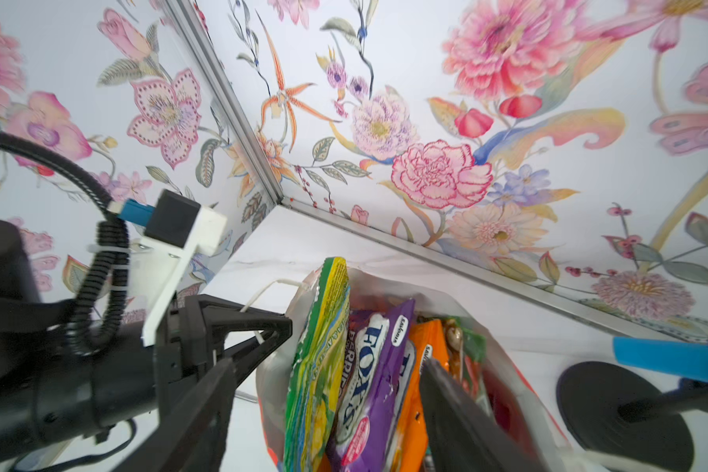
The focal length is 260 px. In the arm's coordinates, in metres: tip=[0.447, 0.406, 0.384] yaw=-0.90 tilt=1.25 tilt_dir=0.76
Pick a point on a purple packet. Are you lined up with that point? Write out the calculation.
Purple packet: pixel (356, 446)
Where the gripper would land if it went straight down: (368, 432)
Error right in the picture ≈ -0.008 m
Error up in the picture ≈ -0.007 m
Picture right, in the arm's axes = (cos(yaw), sin(yaw)) = (cos(-0.90), sin(-0.90)) = (0.622, -0.783)
Picture up, in the arm's axes = (-sin(yaw), cos(yaw)) = (0.783, 0.622)
Move = error right × picture right + error up × picture up = -0.008 × (0.622, -0.783) + (-0.007) × (0.783, 0.622) = (-0.010, 0.002) m
New position = tip + move = (0.447, 0.406) + (-0.010, 0.002) = (0.437, 0.408) m
Distance to move = √((-0.010)² + 0.002²) = 0.010 m
Lined up (within 0.02 m)? 0.010 < 0.02, so yes
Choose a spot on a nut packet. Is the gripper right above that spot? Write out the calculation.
Nut packet: pixel (409, 445)
Where the gripper would land if it went straight down: (368, 432)
Error right in the picture ≈ 0.026 m
Error up in the picture ≈ -0.006 m
Picture right, in the arm's axes = (cos(yaw), sin(yaw)) = (cos(-0.90), sin(-0.90)) = (0.622, -0.783)
Picture up, in the arm's axes = (-sin(yaw), cos(yaw)) = (0.783, 0.622)
Move = error right × picture right + error up × picture up = 0.026 × (0.622, -0.783) + (-0.006) × (0.783, 0.622) = (0.011, -0.024) m
New position = tip + move = (0.447, 0.406) + (0.011, -0.024) = (0.458, 0.382) m
Distance to move = √(0.011² + (-0.024)²) = 0.026 m
Lined up (within 0.02 m)? 0.026 ≥ 0.02, so no
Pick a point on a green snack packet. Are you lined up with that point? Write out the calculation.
Green snack packet: pixel (320, 351)
Where the gripper would land if it went straight down: (368, 432)
Error right in the picture ≈ -0.023 m
Error up in the picture ≈ 0.037 m
Picture right, in the arm's axes = (cos(yaw), sin(yaw)) = (cos(-0.90), sin(-0.90)) = (0.622, -0.783)
Picture up, in the arm's axes = (-sin(yaw), cos(yaw)) = (0.783, 0.622)
Move = error right × picture right + error up × picture up = -0.023 × (0.622, -0.783) + 0.037 × (0.783, 0.622) = (0.015, 0.041) m
New position = tip + move = (0.447, 0.406) + (0.015, 0.041) = (0.462, 0.447) m
Distance to move = √(0.015² + 0.041²) = 0.044 m
Lined up (within 0.02 m)? 0.044 ≥ 0.02, so no
